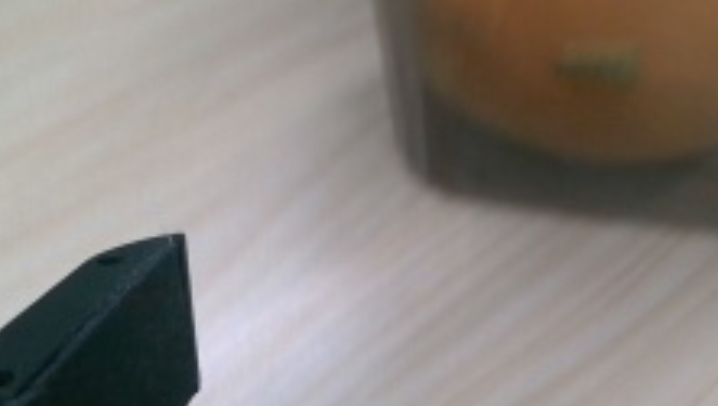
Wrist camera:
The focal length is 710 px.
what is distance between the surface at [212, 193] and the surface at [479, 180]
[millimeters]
93 mm or so.
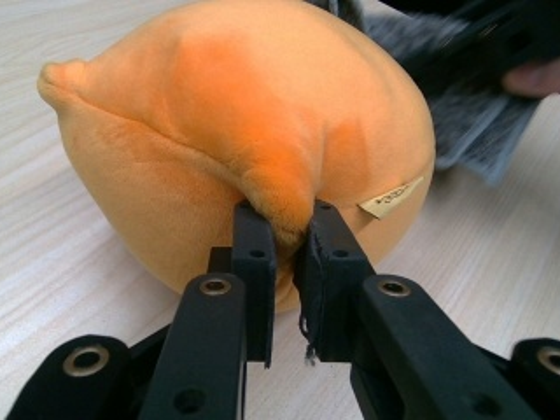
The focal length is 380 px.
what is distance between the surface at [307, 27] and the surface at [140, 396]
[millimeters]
98 mm or so.
